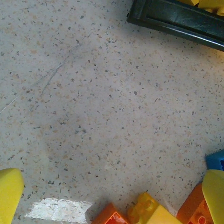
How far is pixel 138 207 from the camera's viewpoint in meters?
0.174

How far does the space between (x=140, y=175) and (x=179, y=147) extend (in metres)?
0.054

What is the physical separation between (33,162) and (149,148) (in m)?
0.117

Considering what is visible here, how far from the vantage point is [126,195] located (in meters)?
0.185

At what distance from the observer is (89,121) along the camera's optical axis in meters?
0.182

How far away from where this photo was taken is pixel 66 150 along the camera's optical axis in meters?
0.175

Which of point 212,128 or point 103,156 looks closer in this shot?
point 103,156

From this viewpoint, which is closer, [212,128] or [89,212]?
[89,212]

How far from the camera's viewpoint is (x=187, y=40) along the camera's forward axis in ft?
0.705

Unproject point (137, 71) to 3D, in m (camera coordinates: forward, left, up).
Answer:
(0.198, -0.028, 0.044)

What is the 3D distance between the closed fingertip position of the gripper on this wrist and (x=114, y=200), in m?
0.104

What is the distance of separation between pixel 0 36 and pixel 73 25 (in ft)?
0.231

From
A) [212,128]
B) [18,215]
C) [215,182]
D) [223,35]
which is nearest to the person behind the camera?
[215,182]

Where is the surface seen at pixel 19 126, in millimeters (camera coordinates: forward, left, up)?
(167, 86, -13)

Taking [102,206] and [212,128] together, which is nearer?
[102,206]

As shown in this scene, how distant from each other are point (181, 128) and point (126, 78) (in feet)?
0.275

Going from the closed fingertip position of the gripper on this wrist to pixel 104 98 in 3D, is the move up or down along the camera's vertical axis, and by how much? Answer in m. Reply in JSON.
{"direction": "up", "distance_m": 0.048}

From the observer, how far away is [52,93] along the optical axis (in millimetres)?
175

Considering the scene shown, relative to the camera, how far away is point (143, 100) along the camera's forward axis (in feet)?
0.645

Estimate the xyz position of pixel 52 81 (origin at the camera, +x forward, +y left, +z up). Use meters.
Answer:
(0.176, 0.058, 0.030)

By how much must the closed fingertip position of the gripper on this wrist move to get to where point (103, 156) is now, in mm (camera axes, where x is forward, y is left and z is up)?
(90, 8, -11)

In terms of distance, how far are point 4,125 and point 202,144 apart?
0.687 ft

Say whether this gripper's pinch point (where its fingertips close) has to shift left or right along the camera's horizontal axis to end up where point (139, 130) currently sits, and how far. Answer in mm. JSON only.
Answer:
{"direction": "right", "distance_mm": 29}

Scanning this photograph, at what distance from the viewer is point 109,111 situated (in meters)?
0.187

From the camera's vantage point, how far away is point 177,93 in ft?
0.680

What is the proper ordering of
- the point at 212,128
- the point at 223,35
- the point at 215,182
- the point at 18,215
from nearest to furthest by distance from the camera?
1. the point at 215,182
2. the point at 18,215
3. the point at 223,35
4. the point at 212,128

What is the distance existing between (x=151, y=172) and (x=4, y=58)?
18.6 cm
